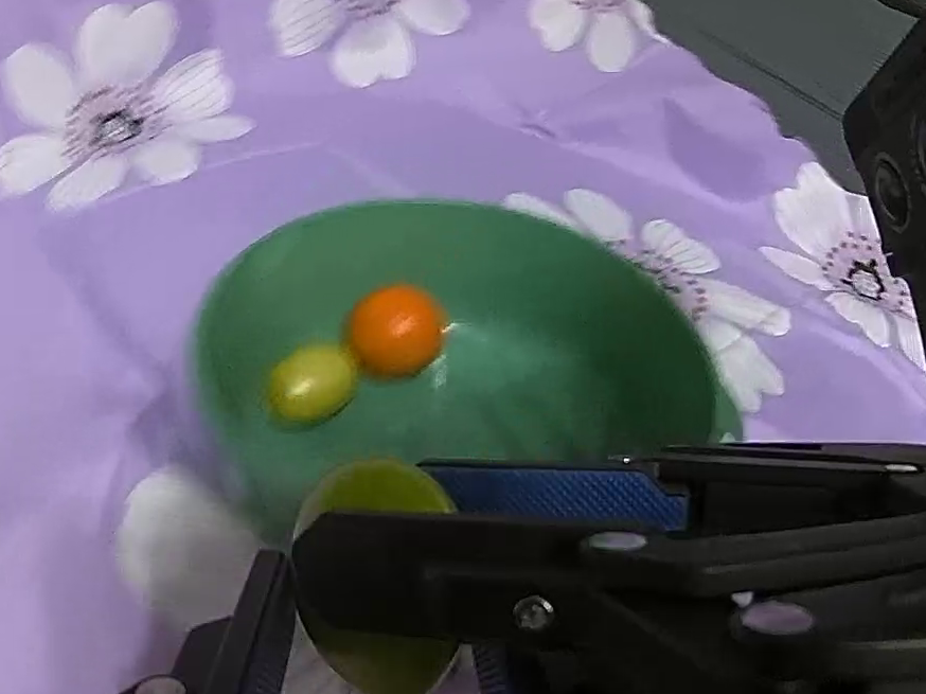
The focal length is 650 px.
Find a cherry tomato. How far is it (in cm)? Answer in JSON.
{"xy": [395, 331], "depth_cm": 30.5}
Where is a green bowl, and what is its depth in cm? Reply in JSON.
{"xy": [566, 359], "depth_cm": 32.6}
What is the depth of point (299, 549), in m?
0.094
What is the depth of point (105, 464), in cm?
24.0
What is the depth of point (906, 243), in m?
0.097
